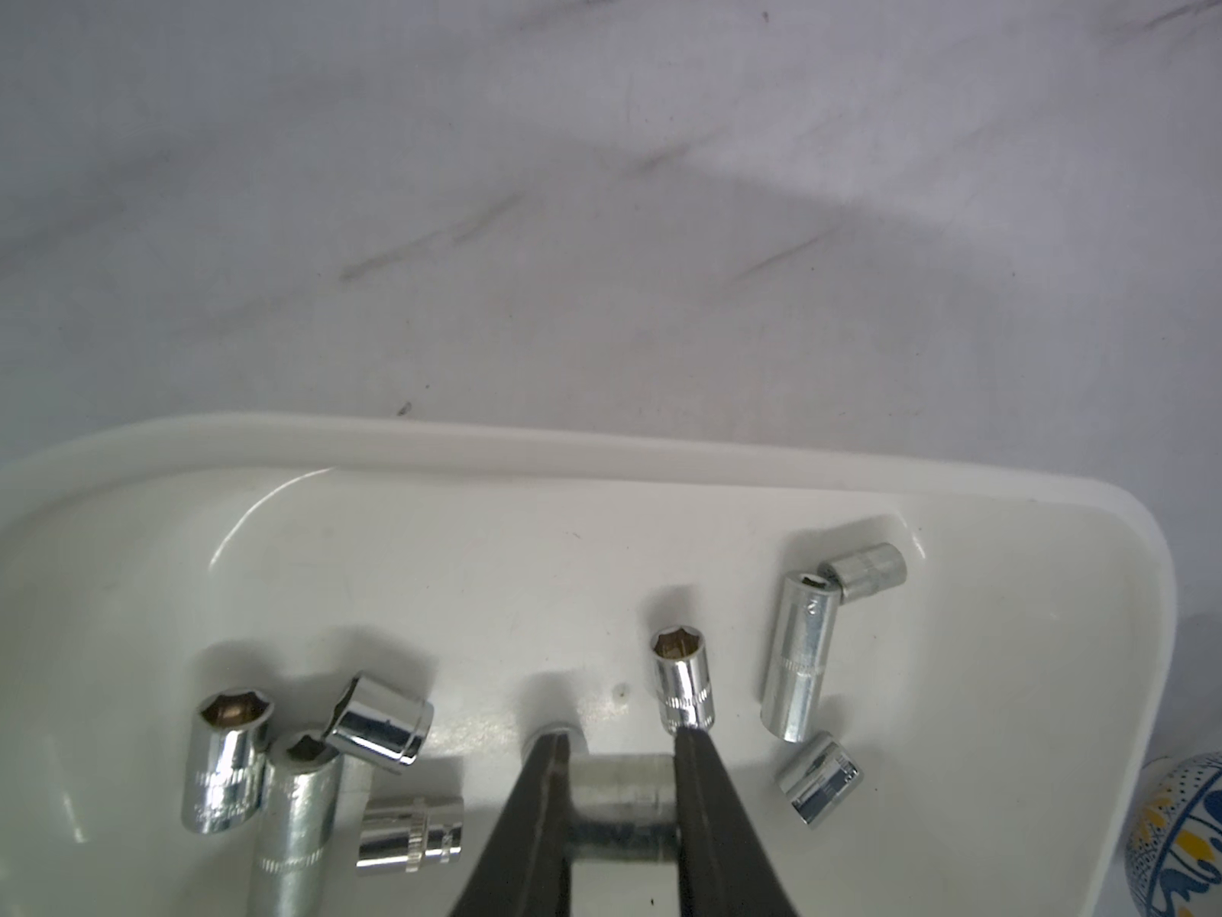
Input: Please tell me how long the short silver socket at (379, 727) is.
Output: about 2.3 centimetres
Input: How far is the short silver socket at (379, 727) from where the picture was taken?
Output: about 12.7 centimetres
